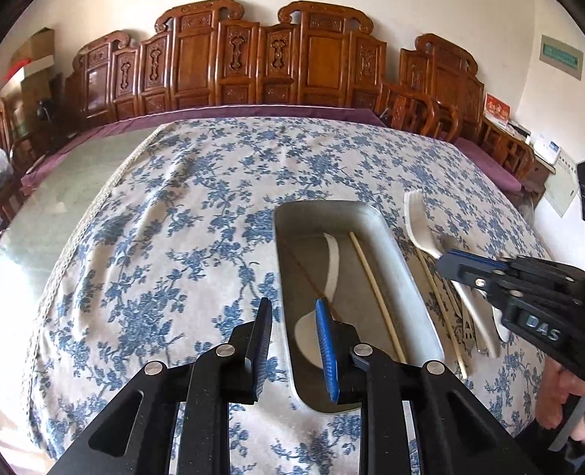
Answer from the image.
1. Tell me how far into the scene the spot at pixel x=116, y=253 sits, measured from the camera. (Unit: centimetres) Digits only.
25.6
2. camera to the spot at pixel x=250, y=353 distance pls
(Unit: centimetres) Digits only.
7.7
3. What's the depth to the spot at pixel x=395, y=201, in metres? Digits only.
0.374
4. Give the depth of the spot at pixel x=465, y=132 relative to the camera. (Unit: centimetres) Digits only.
120.1
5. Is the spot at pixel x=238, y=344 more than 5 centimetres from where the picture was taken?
Yes.
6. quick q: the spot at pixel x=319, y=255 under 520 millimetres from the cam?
Yes.
